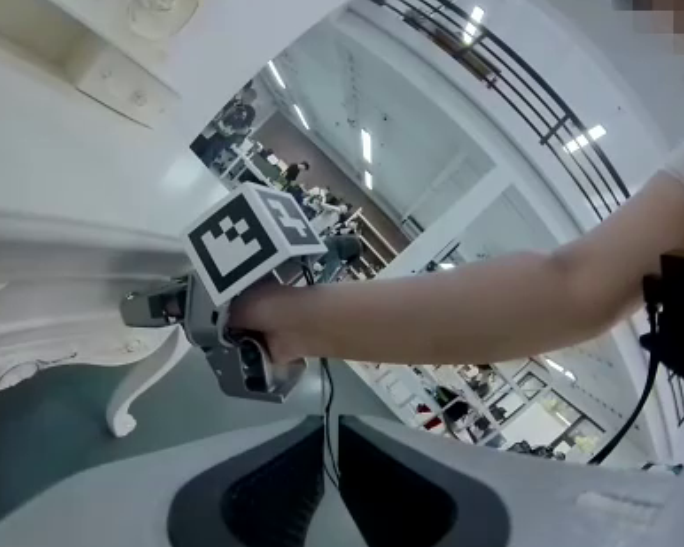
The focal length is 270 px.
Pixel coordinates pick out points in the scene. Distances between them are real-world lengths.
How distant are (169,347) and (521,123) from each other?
306.6 centimetres

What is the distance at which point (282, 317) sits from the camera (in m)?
0.190

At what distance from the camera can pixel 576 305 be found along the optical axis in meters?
0.155

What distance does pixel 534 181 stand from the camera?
2.134m

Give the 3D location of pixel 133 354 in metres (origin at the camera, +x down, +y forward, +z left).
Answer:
(0.107, 0.298, 0.281)

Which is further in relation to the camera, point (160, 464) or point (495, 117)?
point (495, 117)

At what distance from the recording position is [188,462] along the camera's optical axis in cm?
6.2

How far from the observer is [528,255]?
0.592 feet

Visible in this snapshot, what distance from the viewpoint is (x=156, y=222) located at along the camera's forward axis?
0.227 m

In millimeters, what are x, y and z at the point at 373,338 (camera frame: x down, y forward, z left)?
(46, 183, -22)

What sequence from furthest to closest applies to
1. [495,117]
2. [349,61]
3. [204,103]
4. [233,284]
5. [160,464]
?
[349,61], [495,117], [204,103], [233,284], [160,464]

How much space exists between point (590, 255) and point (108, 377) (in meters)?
0.899

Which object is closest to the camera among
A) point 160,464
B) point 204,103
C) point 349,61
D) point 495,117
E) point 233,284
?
point 160,464

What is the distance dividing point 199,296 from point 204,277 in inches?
0.61

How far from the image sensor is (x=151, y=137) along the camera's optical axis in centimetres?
37.5

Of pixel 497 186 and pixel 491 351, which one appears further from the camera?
pixel 497 186

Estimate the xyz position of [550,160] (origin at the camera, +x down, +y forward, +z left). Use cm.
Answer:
(-109.3, 206.3, -195.7)

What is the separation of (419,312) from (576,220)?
290.8cm

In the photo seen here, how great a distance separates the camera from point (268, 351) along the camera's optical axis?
0.203 metres

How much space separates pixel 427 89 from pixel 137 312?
2948 mm

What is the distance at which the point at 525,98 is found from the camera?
2.246m

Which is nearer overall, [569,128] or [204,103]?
[204,103]

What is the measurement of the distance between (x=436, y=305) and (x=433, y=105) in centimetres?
290.5
